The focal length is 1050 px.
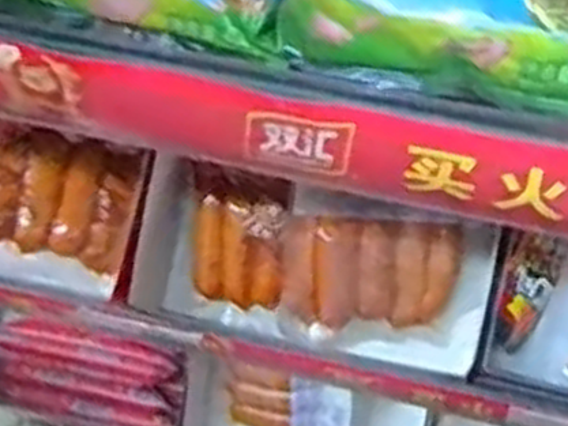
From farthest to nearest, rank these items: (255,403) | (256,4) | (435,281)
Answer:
(255,403) → (435,281) → (256,4)

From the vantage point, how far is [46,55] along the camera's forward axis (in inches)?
14.13

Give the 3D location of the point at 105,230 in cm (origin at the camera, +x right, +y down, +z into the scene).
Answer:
(-10.5, 1.1, 63.5)

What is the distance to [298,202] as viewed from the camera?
0.565 m

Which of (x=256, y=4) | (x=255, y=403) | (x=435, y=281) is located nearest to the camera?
(x=256, y=4)

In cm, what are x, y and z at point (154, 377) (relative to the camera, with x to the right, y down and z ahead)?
(-10.6, 13.6, 87.1)

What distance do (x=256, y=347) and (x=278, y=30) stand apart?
33.6 centimetres

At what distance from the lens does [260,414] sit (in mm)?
866

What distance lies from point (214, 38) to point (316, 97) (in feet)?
0.120

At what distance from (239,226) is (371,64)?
29.2cm

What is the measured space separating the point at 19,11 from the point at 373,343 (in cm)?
32.6

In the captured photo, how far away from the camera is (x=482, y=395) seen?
2.009 feet

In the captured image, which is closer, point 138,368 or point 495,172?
point 495,172

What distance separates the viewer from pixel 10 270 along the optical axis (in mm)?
645

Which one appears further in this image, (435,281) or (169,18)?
(435,281)

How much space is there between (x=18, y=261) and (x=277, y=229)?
161 millimetres

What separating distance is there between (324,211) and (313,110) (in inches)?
9.09

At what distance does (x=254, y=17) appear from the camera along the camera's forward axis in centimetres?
33.4

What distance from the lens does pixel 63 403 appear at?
0.876m

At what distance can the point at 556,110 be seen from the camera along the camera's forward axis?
1.034 feet

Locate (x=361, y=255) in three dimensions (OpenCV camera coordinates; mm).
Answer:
(43, 23, 578)

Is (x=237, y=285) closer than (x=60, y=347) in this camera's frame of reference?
Yes

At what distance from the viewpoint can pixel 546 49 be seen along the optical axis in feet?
0.979
